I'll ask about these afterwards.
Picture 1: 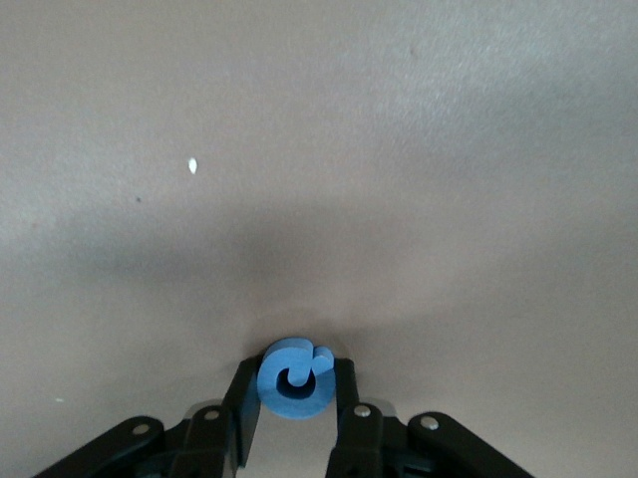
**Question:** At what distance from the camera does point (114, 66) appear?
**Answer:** I'd say 5.5 inches.

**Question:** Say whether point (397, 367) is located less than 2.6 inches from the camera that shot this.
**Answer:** No.

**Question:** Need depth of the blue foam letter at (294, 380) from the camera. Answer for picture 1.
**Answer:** Approximately 6.0 inches.

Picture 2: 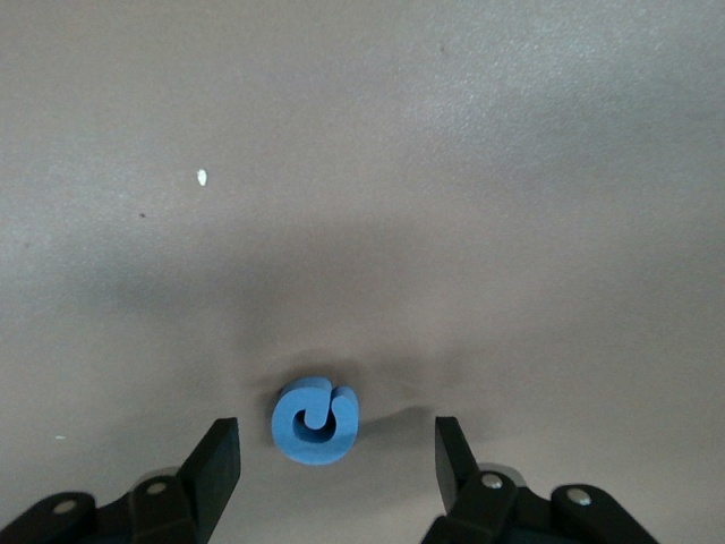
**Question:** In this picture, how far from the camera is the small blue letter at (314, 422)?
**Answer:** Somewhere near 6.3 inches.

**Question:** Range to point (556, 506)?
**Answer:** Its depth is about 3.9 inches.

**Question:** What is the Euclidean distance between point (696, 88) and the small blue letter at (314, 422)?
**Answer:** Estimated: 6.7 inches.

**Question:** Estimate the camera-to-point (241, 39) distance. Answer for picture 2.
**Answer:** The depth is 5.5 inches.

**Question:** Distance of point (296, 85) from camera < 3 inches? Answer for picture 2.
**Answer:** No.

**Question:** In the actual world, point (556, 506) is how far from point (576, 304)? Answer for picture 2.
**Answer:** I get 3.1 inches.

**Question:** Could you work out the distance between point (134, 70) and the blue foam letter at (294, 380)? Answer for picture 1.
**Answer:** I'd say 5.2 inches.

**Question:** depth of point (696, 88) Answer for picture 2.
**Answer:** Its depth is about 5.6 inches.

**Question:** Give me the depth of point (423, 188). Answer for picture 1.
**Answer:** Looks like 5.8 inches.

